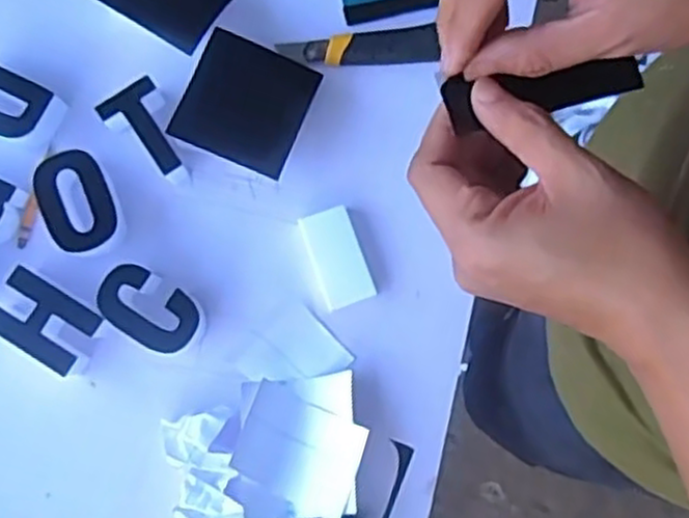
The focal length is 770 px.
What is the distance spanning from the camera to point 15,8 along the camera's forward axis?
0.69 metres

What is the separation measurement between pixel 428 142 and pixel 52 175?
1.328 ft

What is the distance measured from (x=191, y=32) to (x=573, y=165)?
1.418 feet

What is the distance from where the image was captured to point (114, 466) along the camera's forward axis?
64.2 cm

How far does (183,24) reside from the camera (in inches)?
25.59

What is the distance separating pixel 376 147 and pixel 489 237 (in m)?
0.38

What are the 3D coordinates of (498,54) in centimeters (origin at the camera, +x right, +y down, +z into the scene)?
(6.7, -8.9, 32.9)

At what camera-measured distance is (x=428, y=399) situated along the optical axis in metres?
0.65

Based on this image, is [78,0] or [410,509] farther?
[78,0]

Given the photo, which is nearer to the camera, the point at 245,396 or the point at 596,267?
the point at 596,267

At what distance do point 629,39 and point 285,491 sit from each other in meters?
0.44

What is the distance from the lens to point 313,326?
65.6 cm

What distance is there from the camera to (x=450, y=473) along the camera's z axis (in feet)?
4.39

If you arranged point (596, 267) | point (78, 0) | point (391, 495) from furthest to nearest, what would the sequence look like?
point (78, 0), point (391, 495), point (596, 267)

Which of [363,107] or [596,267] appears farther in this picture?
[363,107]

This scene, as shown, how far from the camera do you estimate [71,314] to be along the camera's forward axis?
24.69 inches

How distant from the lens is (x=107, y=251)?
663mm

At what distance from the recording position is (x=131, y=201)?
0.66 meters

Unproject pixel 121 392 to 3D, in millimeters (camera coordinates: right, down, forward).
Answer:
(-184, 109, 650)

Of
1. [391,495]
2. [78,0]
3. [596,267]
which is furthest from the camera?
[78,0]

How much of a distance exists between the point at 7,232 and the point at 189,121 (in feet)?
0.59

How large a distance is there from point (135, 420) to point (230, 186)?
210 millimetres

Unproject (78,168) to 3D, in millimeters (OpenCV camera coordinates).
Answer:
(-220, -75, 637)
